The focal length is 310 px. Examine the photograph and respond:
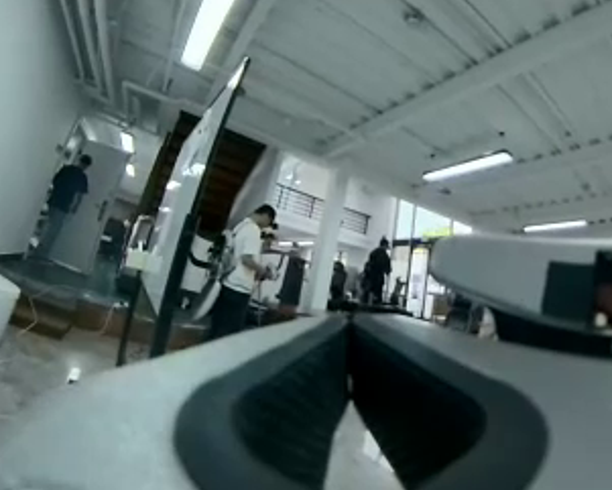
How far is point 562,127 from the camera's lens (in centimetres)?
227.5

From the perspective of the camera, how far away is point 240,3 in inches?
69.15

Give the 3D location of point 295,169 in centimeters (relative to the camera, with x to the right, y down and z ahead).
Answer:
(-15.2, -105.2, 422.9)

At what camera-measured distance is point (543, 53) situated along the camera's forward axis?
1.39m

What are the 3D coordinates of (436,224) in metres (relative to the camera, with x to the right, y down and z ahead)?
(1.842, -0.238, 4.148)

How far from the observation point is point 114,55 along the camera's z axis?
2.52 m

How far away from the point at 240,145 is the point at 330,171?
4.224ft

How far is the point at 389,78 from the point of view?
2.31m

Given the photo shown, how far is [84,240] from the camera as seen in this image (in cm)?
394.4

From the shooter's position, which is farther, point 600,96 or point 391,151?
point 391,151

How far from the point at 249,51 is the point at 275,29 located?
429 millimetres

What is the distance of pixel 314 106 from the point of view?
9.998 feet

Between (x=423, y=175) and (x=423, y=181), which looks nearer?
(x=423, y=175)

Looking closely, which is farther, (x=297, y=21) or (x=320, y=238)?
(x=320, y=238)

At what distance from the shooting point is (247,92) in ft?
9.87

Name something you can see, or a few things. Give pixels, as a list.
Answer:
- board (202, 155)

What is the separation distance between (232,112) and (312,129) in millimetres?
984

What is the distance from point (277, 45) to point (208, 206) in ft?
8.41
